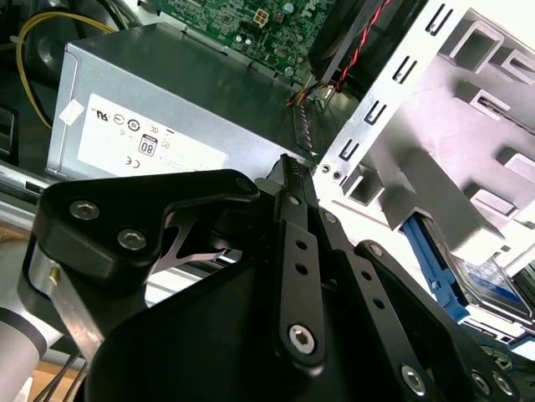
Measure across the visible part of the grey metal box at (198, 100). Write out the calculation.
Actual span ≈ 15.3 cm
Edge pixels: (57, 101), (285, 100)
Apparent span = √((285 - 57)² + (101 - 100)²) = 228 px
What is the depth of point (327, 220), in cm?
12.2
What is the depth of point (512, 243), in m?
0.41
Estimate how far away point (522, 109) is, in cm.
31.3
